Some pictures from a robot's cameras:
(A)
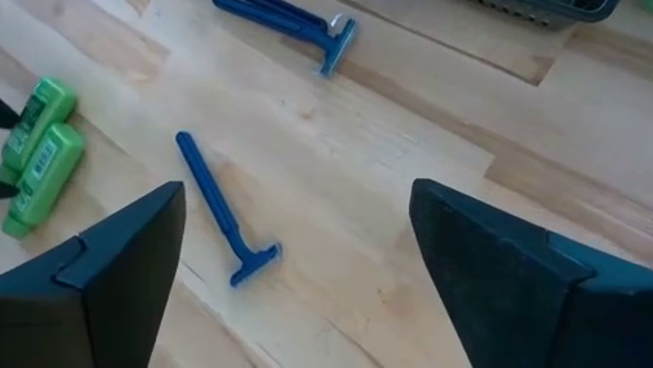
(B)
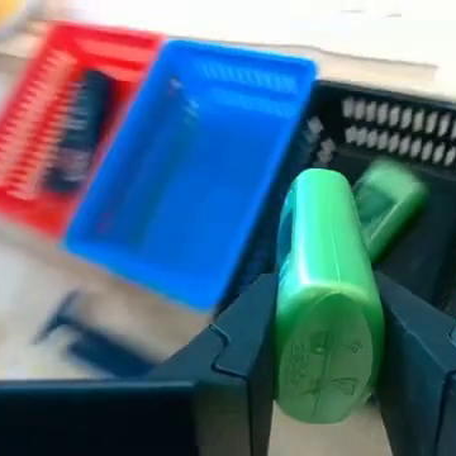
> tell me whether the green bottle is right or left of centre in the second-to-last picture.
Left.
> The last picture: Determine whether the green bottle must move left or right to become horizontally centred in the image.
Left.
